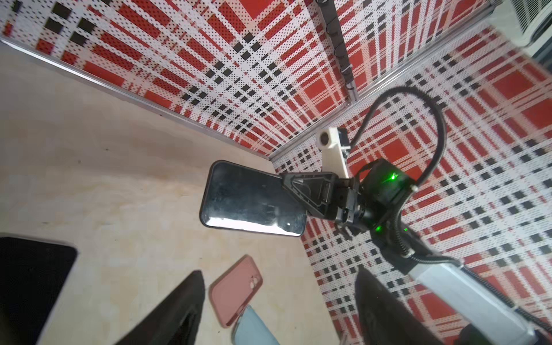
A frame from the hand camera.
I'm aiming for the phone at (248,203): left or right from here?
Left
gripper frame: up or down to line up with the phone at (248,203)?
Down
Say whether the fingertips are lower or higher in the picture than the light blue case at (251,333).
Higher
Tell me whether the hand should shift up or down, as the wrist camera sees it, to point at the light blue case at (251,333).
Down
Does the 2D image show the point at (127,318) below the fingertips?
Yes
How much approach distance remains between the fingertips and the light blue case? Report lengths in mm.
156 mm
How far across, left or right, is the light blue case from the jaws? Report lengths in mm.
56 mm left
